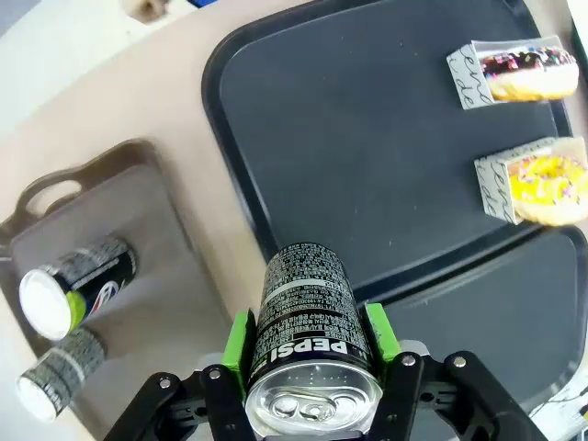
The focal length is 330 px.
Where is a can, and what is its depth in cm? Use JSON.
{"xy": [313, 386], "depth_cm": 9.5}
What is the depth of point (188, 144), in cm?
27.8
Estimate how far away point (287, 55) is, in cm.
26.0
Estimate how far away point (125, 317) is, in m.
0.312
